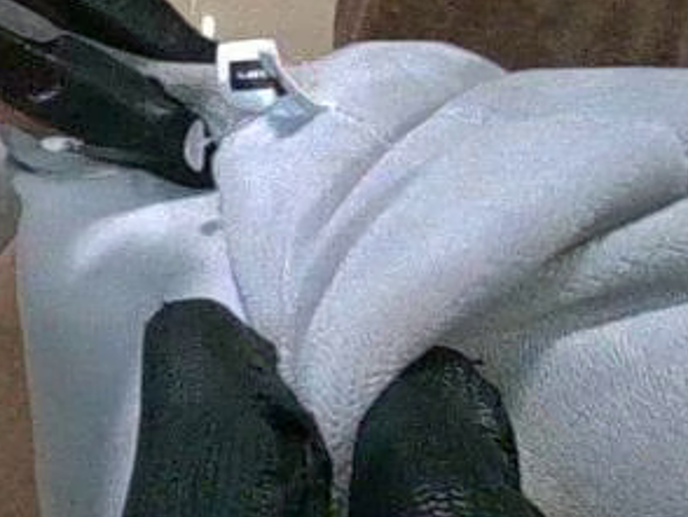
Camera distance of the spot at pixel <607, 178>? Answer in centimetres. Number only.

9.8

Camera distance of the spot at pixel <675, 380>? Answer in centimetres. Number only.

9.0

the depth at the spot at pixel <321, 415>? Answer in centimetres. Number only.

8.0

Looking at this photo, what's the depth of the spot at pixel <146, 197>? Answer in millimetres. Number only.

151

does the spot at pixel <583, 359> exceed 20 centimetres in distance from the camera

no

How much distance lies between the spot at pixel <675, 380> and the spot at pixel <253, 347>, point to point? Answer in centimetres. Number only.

3.9

